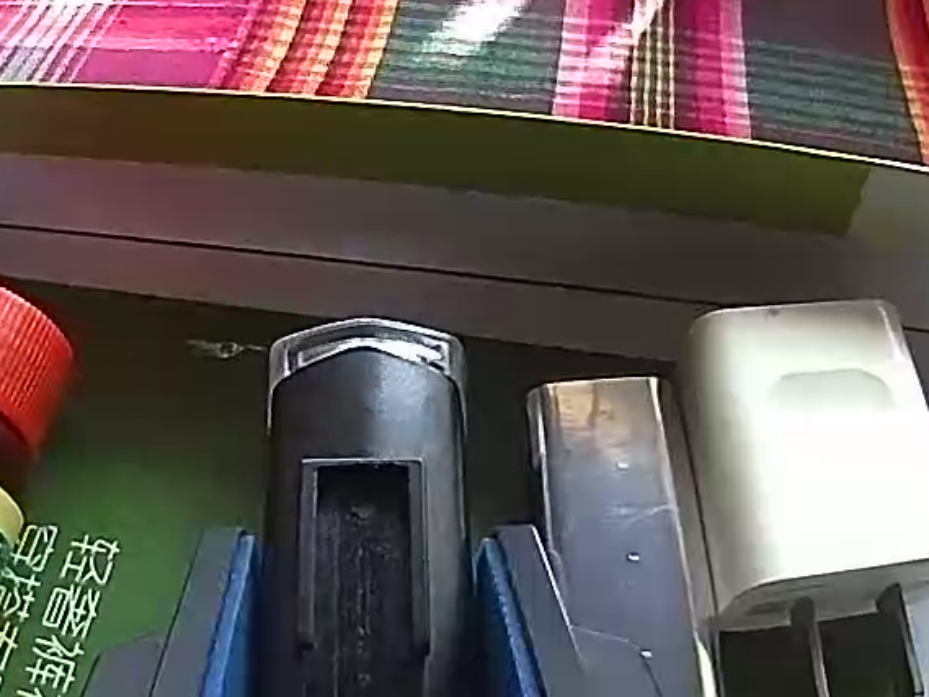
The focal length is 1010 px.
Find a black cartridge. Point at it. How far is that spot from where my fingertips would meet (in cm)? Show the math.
Where the fingertips would meet: at (365, 584), depth ≈ 12.9 cm
Black cartridge: at (366, 583), depth ≈ 11.2 cm
Ahead = object depth − fingertip depth = 11.2 − 12.9 = -1.7 cm
Right of the fingertips ≈ 0.0 cm
Down from the fingertips ≈ -0.5 cm
Straight-line distance = √(ahead² + right² + down²) = √((-1.7)² + 0.0² + (-0.5)²) = 1.8 cm
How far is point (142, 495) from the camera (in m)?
0.145
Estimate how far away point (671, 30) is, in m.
0.203
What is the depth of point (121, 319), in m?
0.165
